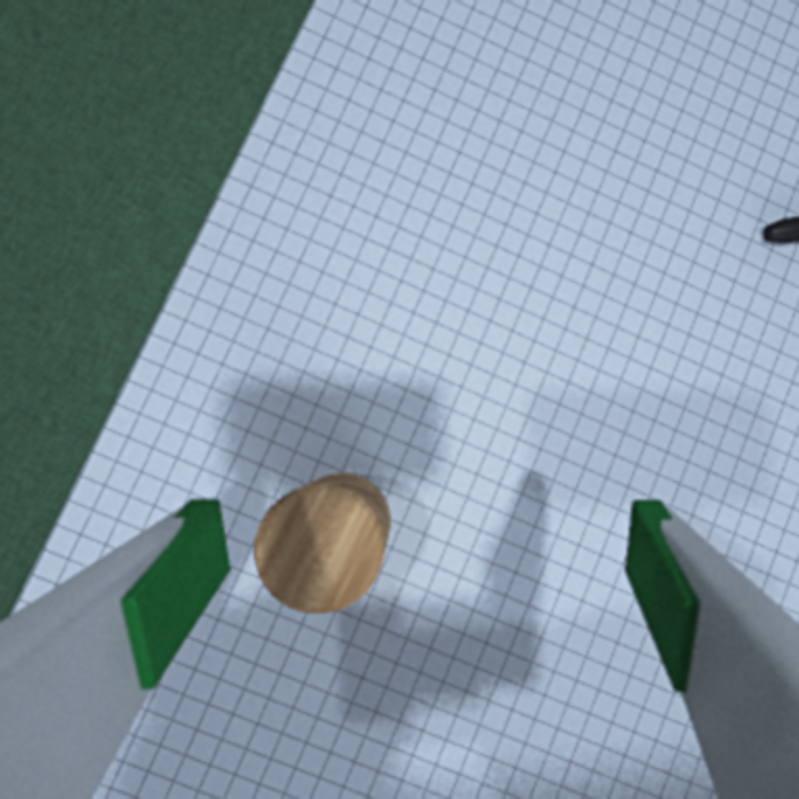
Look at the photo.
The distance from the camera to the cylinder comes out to 16.6 cm.
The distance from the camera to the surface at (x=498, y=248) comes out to 23.1 cm.
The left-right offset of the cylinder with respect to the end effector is 3.2 cm left.
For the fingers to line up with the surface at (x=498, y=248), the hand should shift 2.1 cm right.
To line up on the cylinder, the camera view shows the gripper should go down.
